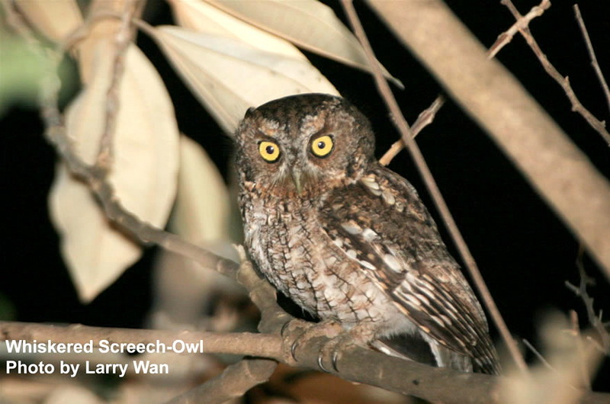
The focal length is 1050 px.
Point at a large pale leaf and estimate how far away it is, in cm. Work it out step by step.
Position in the image: (127, 173)
Opposite edges: (91, 299), (136, 47)
Span in the image = √((136 - 91)² + (299 - 47)²) = 256 px
Actual span ≈ 10.9 cm
Depth = focal length × actual span / span in the image = 1050 × 10.9 / 256 = 44.7 cm
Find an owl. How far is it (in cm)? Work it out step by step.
Position in the image: (352, 235)
Opposite edges: (247, 112), (489, 373)
Span in the image = √((489 - 247)² + (373 - 112)²) = 356 px
Actual span ≈ 18.5 cm
Depth = focal length × actual span / span in the image = 1050 × 18.5 / 356 = 54.6 cm
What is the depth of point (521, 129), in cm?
27.8
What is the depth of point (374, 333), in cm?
54.3
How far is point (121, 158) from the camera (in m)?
0.452
